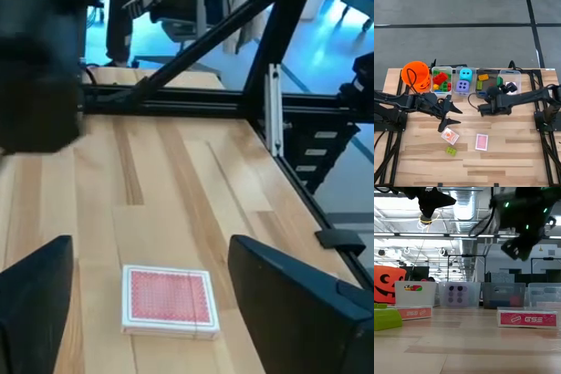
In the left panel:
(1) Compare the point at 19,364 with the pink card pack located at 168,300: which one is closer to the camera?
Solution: point at 19,364
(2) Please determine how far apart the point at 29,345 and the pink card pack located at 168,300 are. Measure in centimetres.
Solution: 29.4
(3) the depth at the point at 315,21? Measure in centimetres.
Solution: 407.2
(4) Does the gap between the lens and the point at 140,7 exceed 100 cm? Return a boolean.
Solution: True
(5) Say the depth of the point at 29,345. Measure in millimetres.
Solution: 65
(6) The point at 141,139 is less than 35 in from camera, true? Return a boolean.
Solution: True
